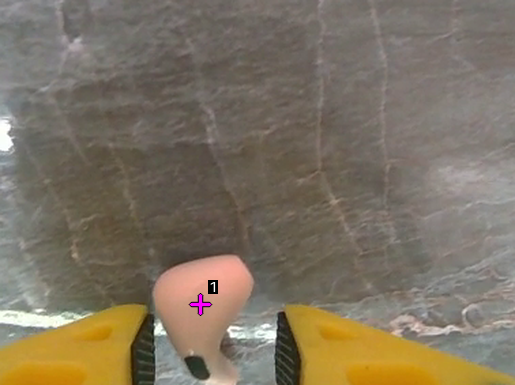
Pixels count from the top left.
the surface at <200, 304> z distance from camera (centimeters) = 9
